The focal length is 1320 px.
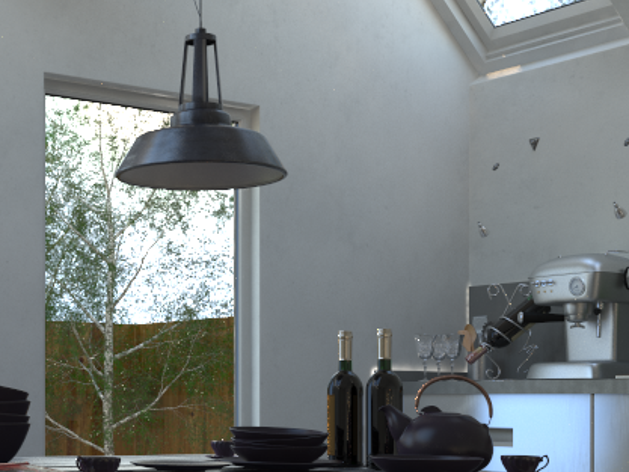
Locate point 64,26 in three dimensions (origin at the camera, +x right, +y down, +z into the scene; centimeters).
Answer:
(-89, -76, 479)

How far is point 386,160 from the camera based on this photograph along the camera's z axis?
5.79m

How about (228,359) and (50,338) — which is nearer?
(50,338)

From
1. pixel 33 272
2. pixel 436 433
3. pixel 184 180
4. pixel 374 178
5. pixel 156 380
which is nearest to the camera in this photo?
pixel 436 433

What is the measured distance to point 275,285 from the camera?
5318mm

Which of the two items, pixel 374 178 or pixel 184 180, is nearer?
pixel 184 180

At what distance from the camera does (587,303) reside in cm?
521

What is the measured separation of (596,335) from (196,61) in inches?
92.0

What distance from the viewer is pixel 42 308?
4.60 meters

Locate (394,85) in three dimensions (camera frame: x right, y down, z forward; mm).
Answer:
(326, -624, 5856)

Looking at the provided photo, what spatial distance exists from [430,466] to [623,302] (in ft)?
8.76

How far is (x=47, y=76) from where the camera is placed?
477 centimetres

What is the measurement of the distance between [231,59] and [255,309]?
0.97 m

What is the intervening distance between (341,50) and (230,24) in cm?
58

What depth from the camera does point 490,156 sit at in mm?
6028

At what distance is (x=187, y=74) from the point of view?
5137 mm

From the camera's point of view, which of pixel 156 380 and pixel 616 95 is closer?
pixel 156 380

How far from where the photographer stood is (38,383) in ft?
14.9

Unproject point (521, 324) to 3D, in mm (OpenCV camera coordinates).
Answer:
(792, 358, 5423)

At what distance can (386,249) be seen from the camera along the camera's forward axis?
5738 millimetres

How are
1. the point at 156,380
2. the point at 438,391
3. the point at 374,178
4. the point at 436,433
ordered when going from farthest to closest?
the point at 374,178
the point at 438,391
the point at 156,380
the point at 436,433

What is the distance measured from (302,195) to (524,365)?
120cm

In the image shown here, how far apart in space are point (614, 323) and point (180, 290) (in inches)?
63.4
